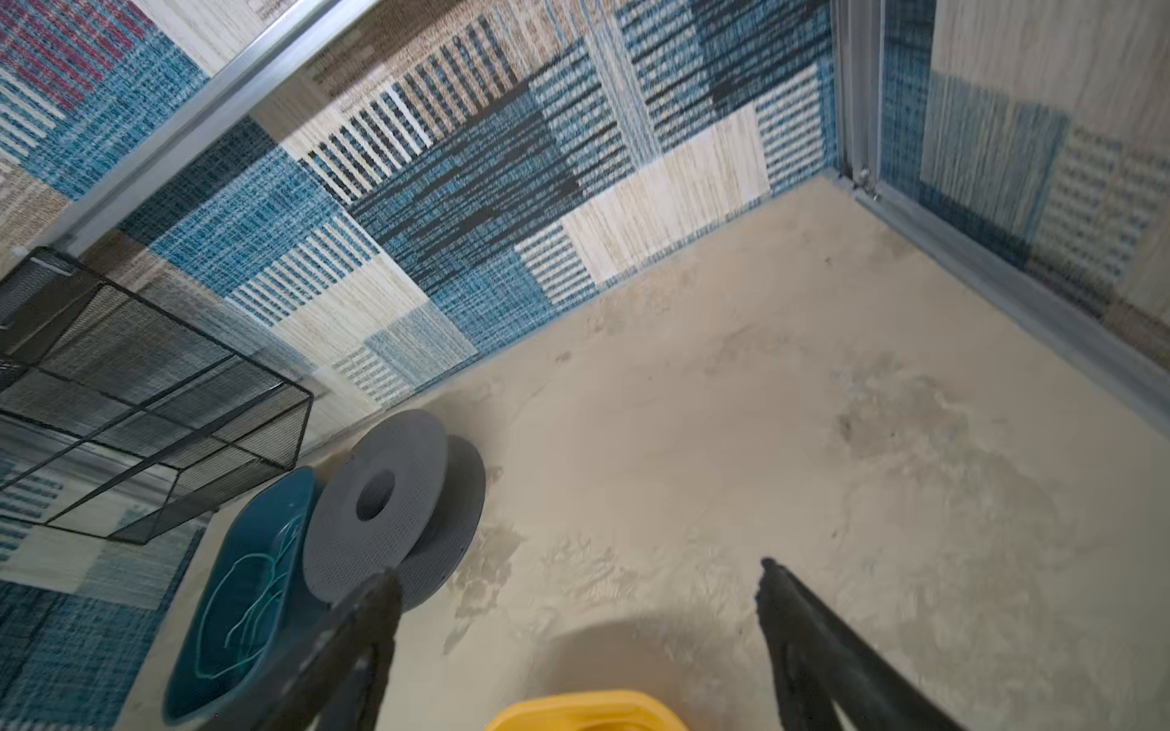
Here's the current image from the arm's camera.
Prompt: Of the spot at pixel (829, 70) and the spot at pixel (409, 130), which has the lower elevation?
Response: Of the spot at pixel (829, 70) and the spot at pixel (409, 130), the spot at pixel (829, 70) is lower.

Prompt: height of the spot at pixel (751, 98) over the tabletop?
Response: The spot at pixel (751, 98) is 10.8 cm above the tabletop.

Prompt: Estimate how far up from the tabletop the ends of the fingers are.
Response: The tool tip's height over the tabletop is 25.7 cm.

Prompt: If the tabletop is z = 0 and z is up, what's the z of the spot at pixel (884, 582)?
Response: Relative to the tabletop, the height of the spot at pixel (884, 582) is 0.0 cm.

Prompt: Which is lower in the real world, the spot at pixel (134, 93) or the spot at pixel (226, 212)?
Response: The one that's lower is the spot at pixel (226, 212).

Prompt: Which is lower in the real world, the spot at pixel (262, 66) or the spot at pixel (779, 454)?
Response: The one that's lower is the spot at pixel (779, 454).

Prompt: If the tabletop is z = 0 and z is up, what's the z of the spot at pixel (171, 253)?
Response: The spot at pixel (171, 253) is 31.0 cm above the tabletop.

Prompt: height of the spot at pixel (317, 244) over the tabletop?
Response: The spot at pixel (317, 244) is 23.2 cm above the tabletop.

